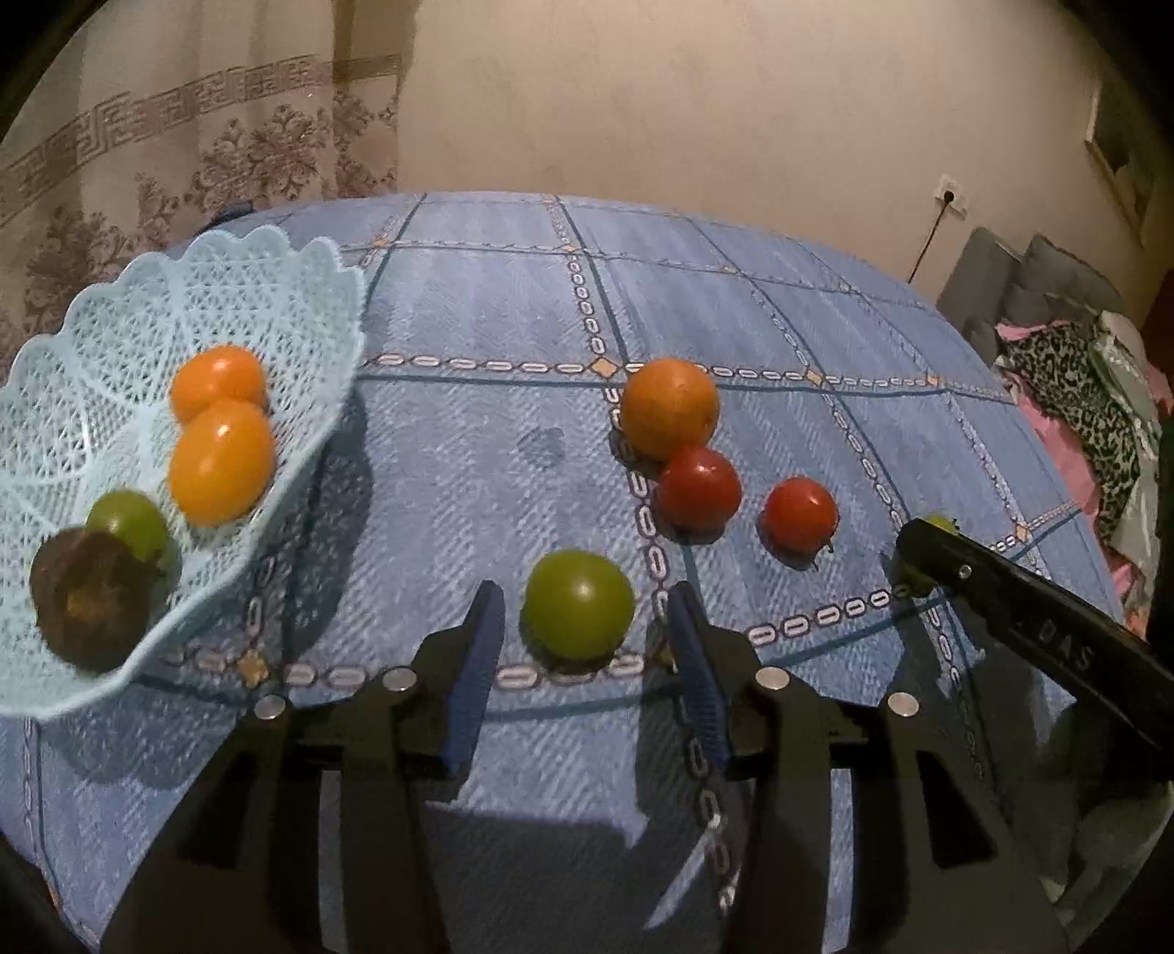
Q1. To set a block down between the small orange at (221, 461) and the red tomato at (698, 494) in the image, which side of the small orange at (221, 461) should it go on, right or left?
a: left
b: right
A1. b

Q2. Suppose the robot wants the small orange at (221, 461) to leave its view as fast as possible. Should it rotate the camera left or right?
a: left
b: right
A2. b

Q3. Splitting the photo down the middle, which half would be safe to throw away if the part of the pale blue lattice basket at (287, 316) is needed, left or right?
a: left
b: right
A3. b

